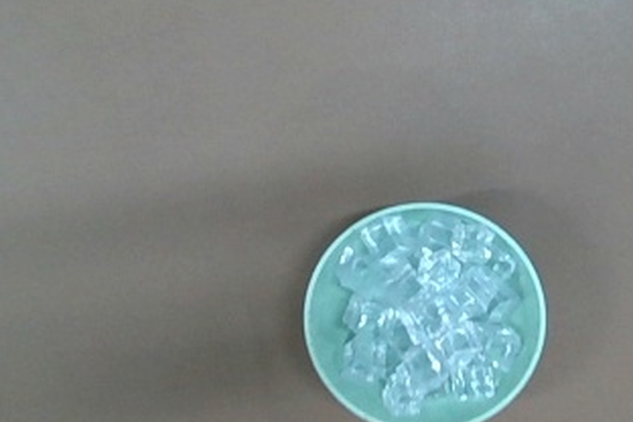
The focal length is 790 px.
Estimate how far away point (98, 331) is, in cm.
49.5
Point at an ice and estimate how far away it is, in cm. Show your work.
Location: (431, 315)
Edge pixels: (424, 221), (436, 399)
Span in pixels = √((436 − 424)² + (399 − 221)²) = 178 px
True span ≈ 10.3 cm
Depth = focal length × true span ÷ span in pixels = 790 × 10.3 ÷ 178 = 45.7 cm
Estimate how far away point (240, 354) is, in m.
0.496
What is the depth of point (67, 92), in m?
0.464
